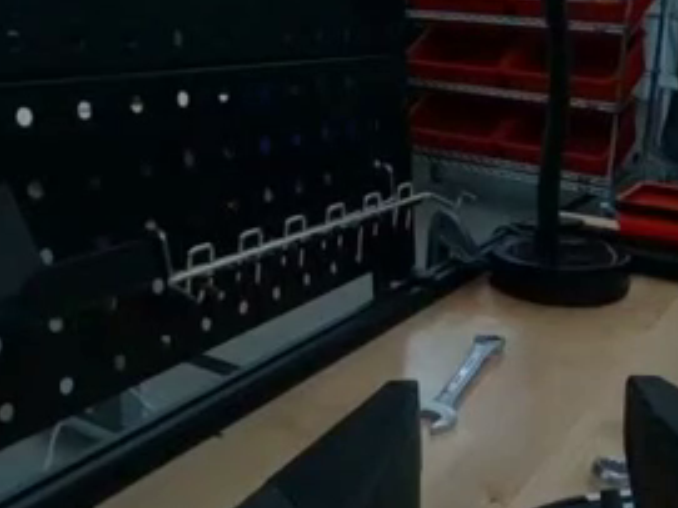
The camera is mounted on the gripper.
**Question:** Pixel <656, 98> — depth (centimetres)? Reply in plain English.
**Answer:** 361.4 cm from the camera.

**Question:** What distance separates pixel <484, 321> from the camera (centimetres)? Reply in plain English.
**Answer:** Maybe 64.8 cm.

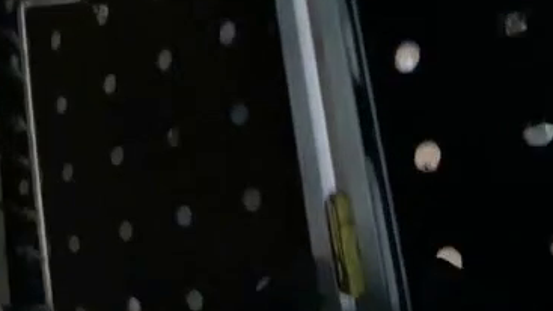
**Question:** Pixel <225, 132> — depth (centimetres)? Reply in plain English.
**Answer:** 18.4 cm from the camera.

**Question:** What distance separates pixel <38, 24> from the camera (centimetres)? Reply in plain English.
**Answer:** Maybe 24.6 cm.

